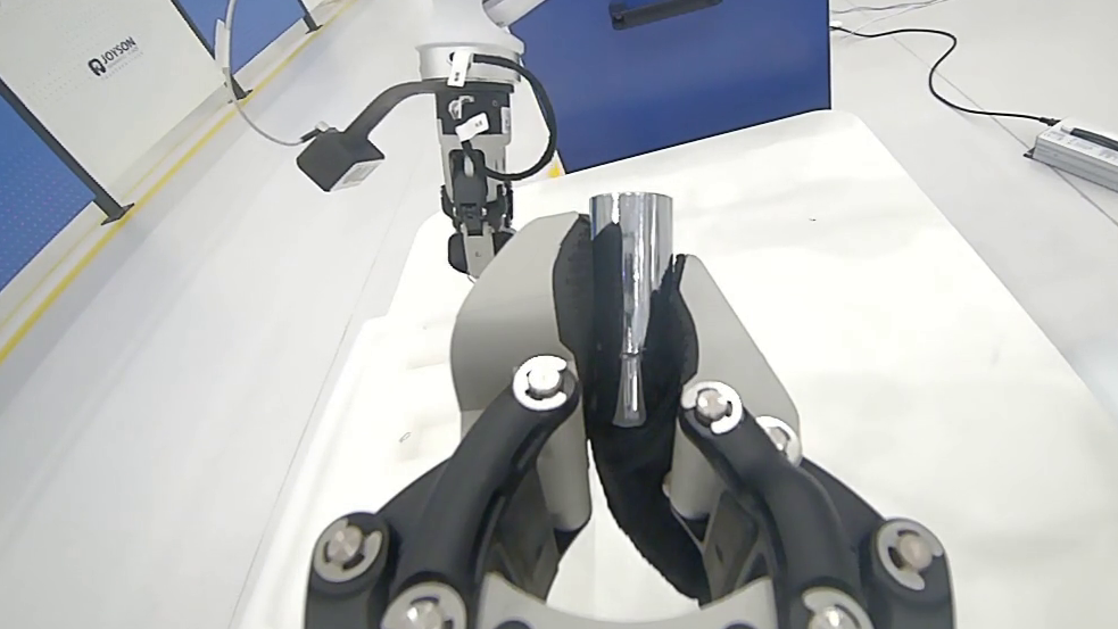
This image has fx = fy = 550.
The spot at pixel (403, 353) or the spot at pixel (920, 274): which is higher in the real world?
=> the spot at pixel (403, 353)
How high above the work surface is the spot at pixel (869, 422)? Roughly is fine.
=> approximately 0.00 m
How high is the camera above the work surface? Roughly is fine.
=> approximately 0.37 m
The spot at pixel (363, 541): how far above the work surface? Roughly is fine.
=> approximately 0.30 m
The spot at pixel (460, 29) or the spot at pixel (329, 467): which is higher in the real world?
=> the spot at pixel (460, 29)
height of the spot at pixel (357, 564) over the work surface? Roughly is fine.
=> approximately 0.30 m
